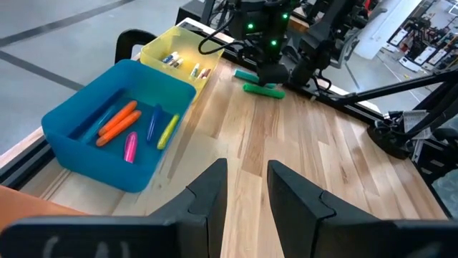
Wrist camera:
The remaining forward travel before the fingers are even with the blue bin seen at [117, 122] is 228mm.
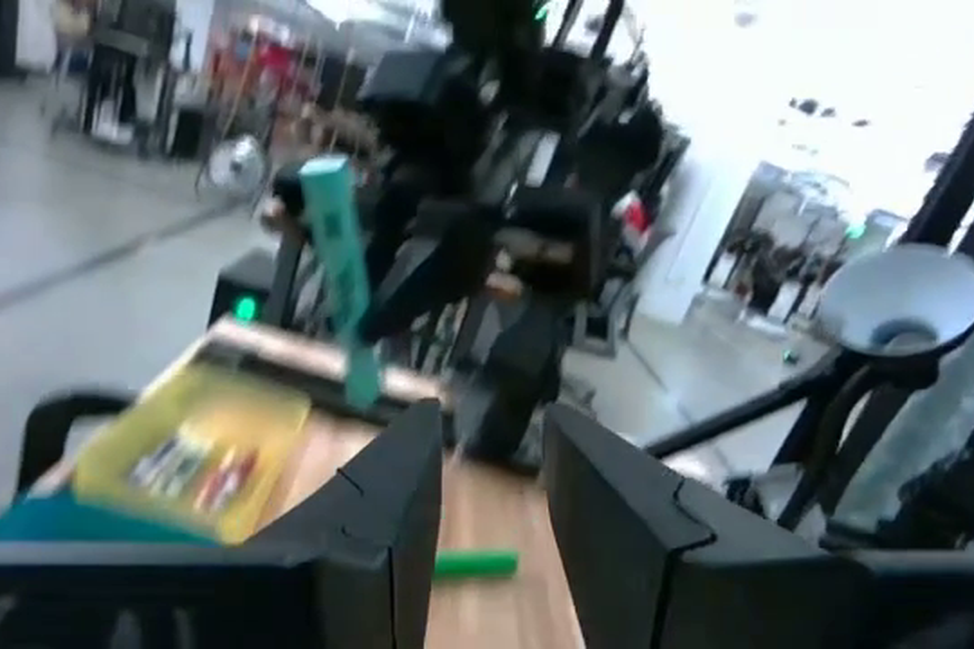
The remaining forward travel before the fingers are even with the slight tilt seen at [334, 271] is 158mm.
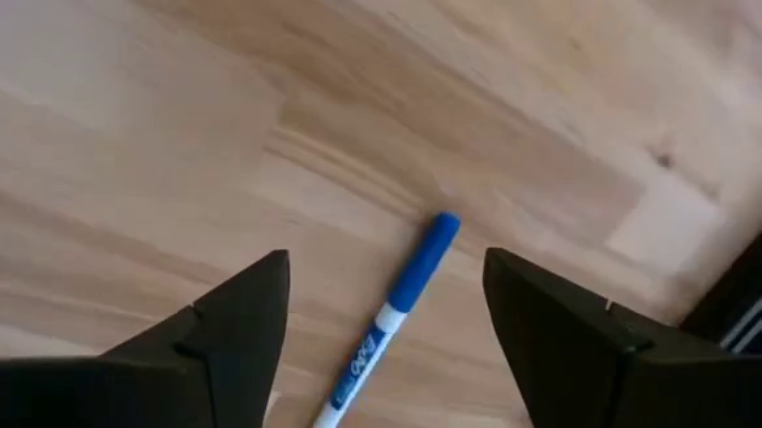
The remaining forward travel before the fingers are even with the blue marker seen at [399, 300] is 70mm.
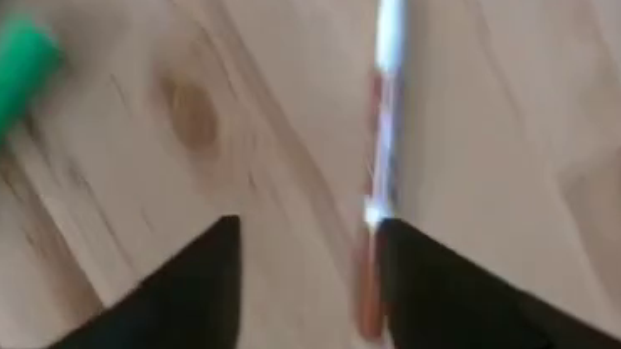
The remaining forward travel before the fingers are even with the brown marker seen at [378, 148] is 103mm.
